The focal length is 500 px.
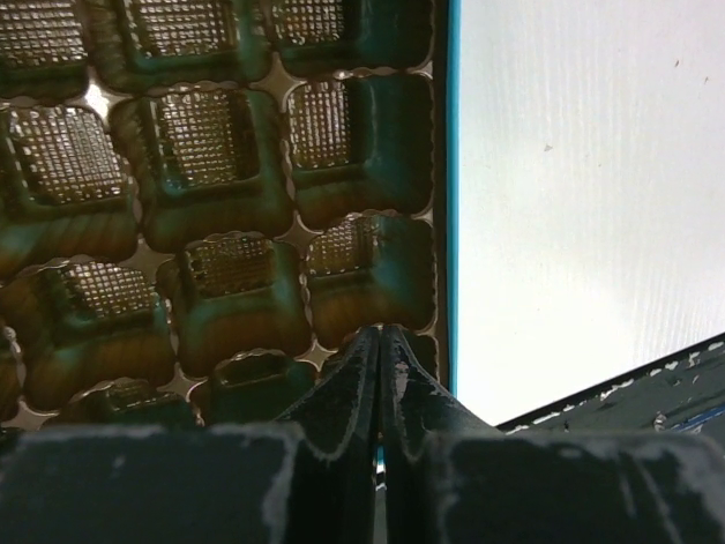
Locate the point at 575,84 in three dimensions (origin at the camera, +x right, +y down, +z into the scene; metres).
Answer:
(0.089, -0.079, 0.205)

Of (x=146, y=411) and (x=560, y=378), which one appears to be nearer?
(x=146, y=411)

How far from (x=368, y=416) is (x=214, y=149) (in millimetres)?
102

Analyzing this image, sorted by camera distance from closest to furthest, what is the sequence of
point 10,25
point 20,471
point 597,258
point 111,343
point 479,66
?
point 20,471 → point 10,25 → point 111,343 → point 479,66 → point 597,258

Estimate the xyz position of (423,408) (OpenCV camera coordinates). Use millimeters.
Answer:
(10, 23, 84)

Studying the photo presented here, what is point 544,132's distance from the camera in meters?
0.21

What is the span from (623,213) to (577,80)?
74mm

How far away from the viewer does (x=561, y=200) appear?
0.745 feet

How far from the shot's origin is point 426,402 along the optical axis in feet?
0.28

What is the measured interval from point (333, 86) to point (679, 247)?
0.21 meters

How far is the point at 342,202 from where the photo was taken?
0.16 metres

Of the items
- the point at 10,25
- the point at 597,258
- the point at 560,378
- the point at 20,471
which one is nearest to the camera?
the point at 20,471

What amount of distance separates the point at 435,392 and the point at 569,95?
0.17 metres

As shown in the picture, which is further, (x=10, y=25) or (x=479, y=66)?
(x=479, y=66)

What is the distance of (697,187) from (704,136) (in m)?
0.03

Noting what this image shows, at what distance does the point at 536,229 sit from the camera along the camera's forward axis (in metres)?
0.23

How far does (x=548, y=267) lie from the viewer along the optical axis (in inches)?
9.51

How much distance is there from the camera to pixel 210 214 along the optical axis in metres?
0.15

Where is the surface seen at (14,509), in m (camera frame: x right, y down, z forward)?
(-0.022, 0.015, 0.032)

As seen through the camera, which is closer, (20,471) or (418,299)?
(20,471)

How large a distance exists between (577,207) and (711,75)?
3.34 inches

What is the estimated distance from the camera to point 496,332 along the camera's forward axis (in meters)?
0.25

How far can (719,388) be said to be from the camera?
1.059 ft
